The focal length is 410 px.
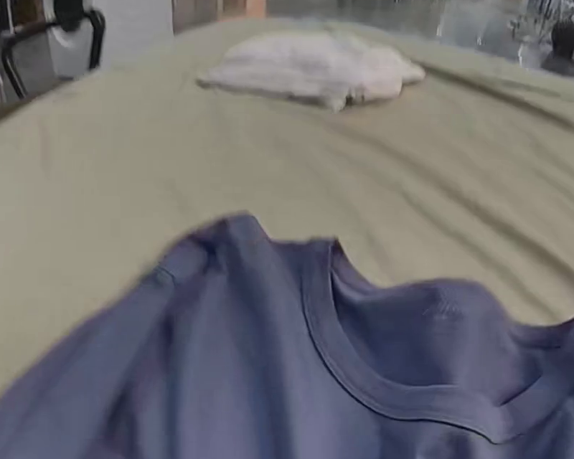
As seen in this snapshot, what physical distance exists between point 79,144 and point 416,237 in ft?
1.294

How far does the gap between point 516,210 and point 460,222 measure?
0.209 feet

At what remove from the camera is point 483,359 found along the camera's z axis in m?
0.186

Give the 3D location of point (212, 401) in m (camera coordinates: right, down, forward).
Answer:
(-0.040, 0.081, 0.186)

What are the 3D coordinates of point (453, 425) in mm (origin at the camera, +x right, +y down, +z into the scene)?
(74, 91, 161)

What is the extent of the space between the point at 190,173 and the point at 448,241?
0.233m

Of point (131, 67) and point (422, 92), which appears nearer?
point (422, 92)

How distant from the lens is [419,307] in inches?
8.27

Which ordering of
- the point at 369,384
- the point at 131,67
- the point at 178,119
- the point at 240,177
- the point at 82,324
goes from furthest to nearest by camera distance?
the point at 131,67, the point at 178,119, the point at 240,177, the point at 82,324, the point at 369,384

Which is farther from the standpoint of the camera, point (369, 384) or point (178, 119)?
point (178, 119)

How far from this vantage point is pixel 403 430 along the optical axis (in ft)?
0.543

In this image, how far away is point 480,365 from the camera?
183 mm

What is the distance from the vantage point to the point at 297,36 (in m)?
0.603

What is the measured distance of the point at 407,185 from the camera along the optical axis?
13.37 inches

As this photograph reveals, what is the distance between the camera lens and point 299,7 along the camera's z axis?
3.900m

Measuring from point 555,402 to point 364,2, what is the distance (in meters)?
4.970

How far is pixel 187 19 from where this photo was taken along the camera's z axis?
12.069 feet

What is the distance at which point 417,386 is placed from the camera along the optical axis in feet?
0.591

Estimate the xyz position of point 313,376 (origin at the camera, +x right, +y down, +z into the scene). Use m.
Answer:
(0.011, 0.072, 0.191)

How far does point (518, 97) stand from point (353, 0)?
15.006 feet

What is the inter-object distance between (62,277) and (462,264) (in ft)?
0.950

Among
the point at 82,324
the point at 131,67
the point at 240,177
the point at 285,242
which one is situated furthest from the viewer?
the point at 131,67

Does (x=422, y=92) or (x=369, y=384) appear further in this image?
(x=422, y=92)
